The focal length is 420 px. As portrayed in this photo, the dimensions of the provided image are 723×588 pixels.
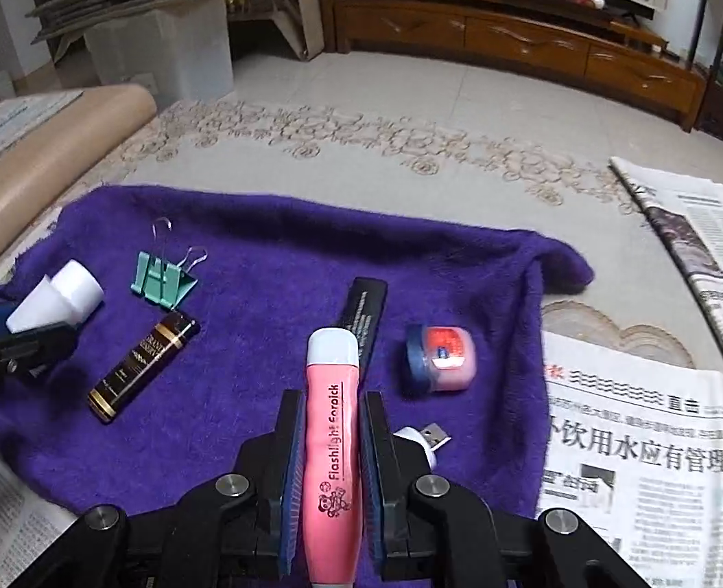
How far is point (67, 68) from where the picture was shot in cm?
235.3

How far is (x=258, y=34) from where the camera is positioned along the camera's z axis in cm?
185.9

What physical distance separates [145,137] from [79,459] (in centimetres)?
37.7

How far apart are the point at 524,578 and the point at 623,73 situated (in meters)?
2.026

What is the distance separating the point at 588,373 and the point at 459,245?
10.8 cm

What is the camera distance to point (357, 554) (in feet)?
0.306

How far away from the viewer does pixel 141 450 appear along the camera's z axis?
183 millimetres

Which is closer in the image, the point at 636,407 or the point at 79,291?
the point at 636,407

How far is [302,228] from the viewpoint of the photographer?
0.262m

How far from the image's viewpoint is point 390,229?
0.814 ft

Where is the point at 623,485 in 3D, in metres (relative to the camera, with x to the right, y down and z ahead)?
(0.137, 0.097, 0.171)

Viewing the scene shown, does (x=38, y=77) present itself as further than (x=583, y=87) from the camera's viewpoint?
Yes

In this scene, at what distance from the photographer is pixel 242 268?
26.5cm

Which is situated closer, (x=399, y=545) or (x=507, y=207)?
(x=399, y=545)

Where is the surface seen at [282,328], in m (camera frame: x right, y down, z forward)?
(-0.044, 0.019, 0.233)

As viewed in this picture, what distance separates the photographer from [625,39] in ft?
4.369

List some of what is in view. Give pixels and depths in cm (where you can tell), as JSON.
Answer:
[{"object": "folded newspaper", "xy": [715, 255]}, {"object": "brown tube", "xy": [143, 358], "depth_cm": 20.8}, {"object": "pink flashlight ear pick", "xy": [331, 461], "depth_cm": 10.3}]

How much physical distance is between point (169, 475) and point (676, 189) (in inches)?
19.78
